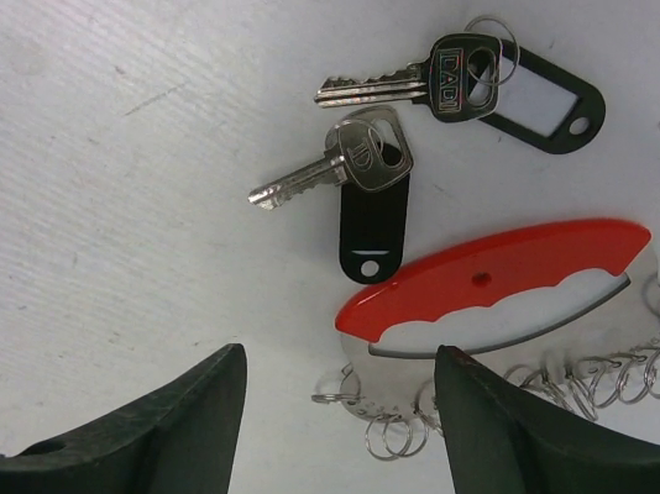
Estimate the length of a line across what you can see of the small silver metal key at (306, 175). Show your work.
Real size ≈ 5.5 cm
Edge pixels: (250, 199), (404, 136)
Size in pixels = √((404 − 250)² + (199 − 136)²) = 166 px
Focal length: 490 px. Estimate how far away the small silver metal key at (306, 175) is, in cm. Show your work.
Distance from the camera = focal length × real size ÷ size in pixels = 490 × 5.5 ÷ 166 = 16.2 cm
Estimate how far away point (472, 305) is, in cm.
19.0
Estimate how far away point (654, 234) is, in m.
0.173
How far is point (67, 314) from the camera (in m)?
0.200
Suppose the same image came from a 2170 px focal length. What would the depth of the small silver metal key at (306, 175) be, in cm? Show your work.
Distance from the camera = focal length × real size ÷ size in pixels = 2170 × 5.5 ÷ 166 = 71.9 cm
